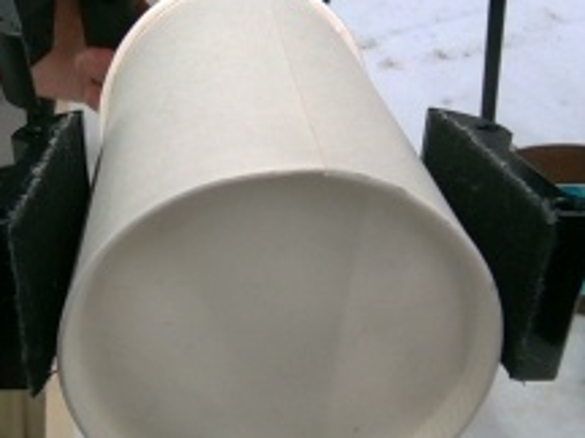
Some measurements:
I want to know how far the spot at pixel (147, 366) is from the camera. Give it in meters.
0.076 metres
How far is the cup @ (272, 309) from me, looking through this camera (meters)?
0.075 metres
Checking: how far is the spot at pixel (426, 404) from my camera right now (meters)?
0.085 metres
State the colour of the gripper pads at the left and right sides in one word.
black
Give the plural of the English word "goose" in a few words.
the plural is "geese"
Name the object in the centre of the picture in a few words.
a paper cup
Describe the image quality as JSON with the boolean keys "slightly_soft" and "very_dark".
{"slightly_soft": true, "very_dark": false}
